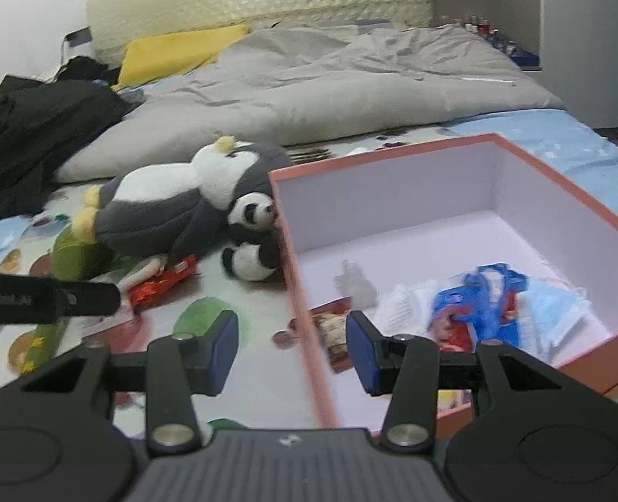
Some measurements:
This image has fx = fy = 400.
**Which is the closer of the two, the spot at x=38, y=6 or the spot at x=578, y=154?**
the spot at x=578, y=154

**I want to know how far the spot at x=38, y=6 is from the spot at x=387, y=280.**
2470 millimetres

**So is the spot at x=498, y=216 further from the camera than 900 millimetres, would you say? (Y/N)**
N

**What's the depth of the spot at x=387, y=280 in this frame?**
459 millimetres

**So how far away from us is the spot at x=303, y=193 in this picture?**
475 millimetres

**Checking: how far is the spot at x=130, y=451 from the spot at x=303, y=193?**
437 millimetres

**Depth of the spot at x=53, y=176 from the viewer?**
765 millimetres

